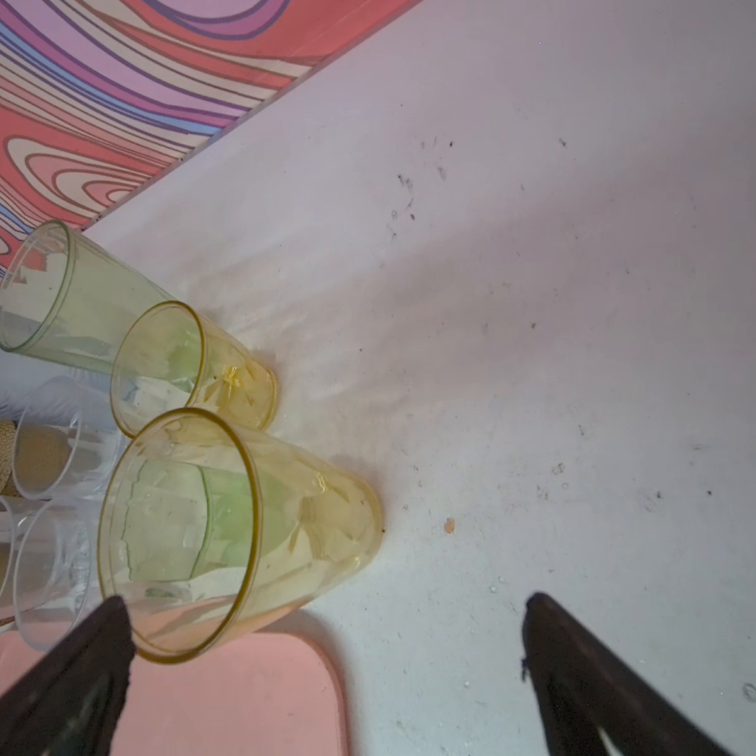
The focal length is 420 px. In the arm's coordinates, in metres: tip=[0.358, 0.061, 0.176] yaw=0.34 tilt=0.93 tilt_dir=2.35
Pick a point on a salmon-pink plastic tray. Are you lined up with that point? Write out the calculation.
Salmon-pink plastic tray: pixel (253, 697)
Spot straight below the gripper: (468, 571)
Gap right in the picture: about -0.141 m
Gap up in the picture: about -0.072 m
Picture right, in the arm's axes = (cos(yaw), sin(yaw)) = (cos(0.34), sin(0.34)) = (0.943, 0.333)
Picture up, in the arm's axes = (-sin(yaw), cos(yaw)) = (-0.333, 0.943)
Move = gap right * picture right + gap up * picture up = -0.141 * (0.943, 0.333) + (-0.072) * (-0.333, 0.943) = (-0.109, -0.115) m
New position = tip + move = (0.358, 0.061) + (-0.109, -0.115) = (0.249, -0.054) m
Distance to move = sqrt((-0.109)^2 + (-0.115)^2) = 0.158 m
Lined up (within 0.02 m)? 0.158 >= 0.02, so no
